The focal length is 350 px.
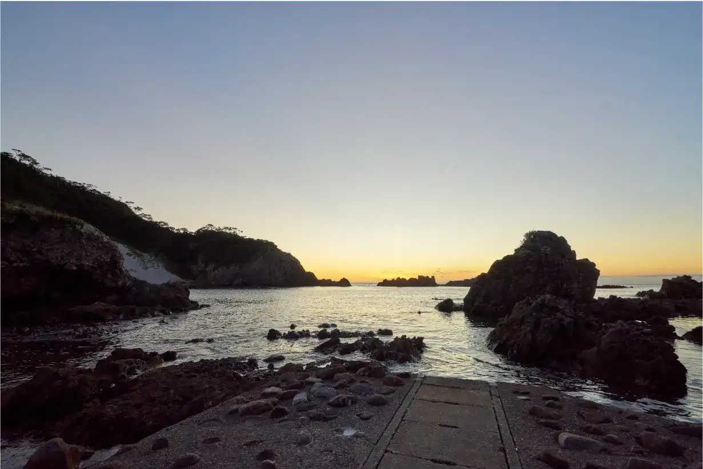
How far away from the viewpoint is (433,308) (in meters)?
54.0

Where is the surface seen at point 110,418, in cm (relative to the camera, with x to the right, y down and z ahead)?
(-608, 464, 884)

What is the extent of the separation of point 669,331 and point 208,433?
101ft

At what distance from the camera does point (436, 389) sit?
9.28m

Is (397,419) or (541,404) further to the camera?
(541,404)

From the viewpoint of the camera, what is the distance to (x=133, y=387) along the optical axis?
458 inches

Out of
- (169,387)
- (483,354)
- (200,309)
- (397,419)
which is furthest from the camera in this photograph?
(200,309)

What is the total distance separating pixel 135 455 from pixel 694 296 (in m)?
72.0

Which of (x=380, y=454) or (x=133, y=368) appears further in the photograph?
(x=133, y=368)

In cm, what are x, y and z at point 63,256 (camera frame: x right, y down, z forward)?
(-2641, 204, 3216)

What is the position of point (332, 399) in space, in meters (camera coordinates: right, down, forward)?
(-0.47, 4.01, 8.54)

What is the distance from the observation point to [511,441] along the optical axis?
6.24m

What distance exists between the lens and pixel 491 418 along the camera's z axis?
290 inches

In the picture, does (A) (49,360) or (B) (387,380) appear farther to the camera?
(A) (49,360)

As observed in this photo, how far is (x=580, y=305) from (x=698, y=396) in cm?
2732

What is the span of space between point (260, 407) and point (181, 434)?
5.71 feet

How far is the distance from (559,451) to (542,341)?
12231mm

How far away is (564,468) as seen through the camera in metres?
5.38

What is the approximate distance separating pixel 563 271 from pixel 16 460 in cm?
5060

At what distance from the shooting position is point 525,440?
638cm

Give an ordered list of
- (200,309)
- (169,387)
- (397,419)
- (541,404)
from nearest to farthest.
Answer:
(397,419) < (541,404) < (169,387) < (200,309)

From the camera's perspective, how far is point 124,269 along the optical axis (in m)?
39.6

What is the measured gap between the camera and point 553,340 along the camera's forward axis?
1694cm
